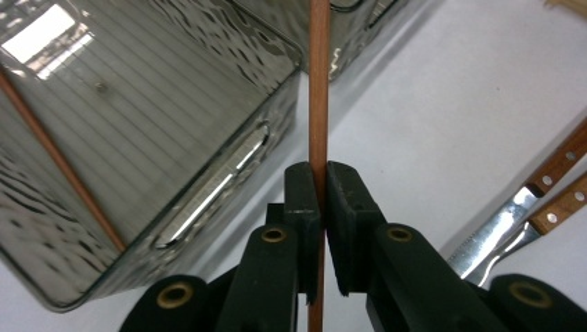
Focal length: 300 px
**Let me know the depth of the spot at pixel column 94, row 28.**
roughly 23.7 centimetres

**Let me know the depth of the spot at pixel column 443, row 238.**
roughly 20.0 centimetres

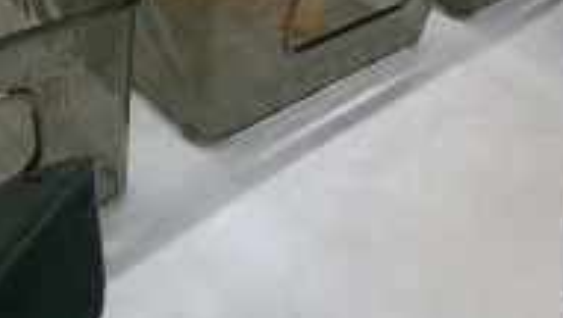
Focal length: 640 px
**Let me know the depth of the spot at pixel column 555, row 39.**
roughly 36.1 centimetres

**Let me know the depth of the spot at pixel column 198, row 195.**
roughly 22.5 centimetres

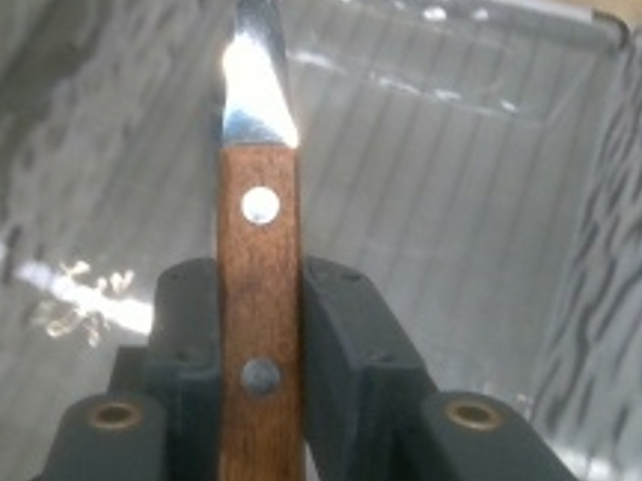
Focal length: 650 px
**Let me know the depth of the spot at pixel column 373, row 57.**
roughly 24.6 centimetres

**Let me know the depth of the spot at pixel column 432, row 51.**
roughly 24.9 centimetres

